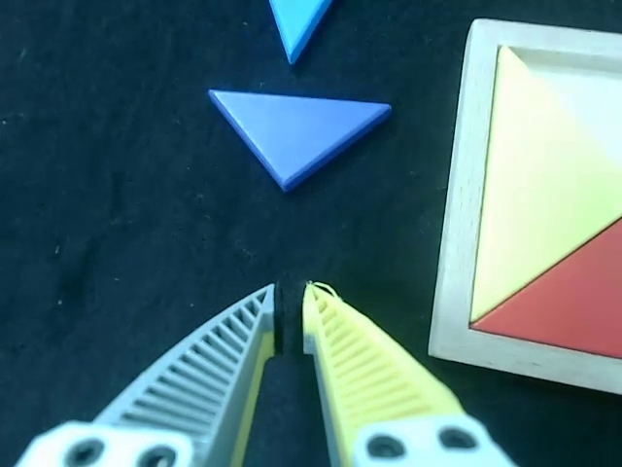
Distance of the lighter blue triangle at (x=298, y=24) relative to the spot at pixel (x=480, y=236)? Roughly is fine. 10 cm
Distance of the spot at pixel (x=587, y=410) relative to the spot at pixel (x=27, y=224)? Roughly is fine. 20 cm
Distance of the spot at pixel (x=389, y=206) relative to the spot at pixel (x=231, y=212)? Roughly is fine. 6 cm
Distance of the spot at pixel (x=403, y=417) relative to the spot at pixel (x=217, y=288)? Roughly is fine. 8 cm
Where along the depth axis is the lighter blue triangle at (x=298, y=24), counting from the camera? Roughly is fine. 16 cm
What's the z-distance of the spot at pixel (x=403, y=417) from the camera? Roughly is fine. 8 cm
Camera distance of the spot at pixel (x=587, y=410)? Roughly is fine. 13 cm
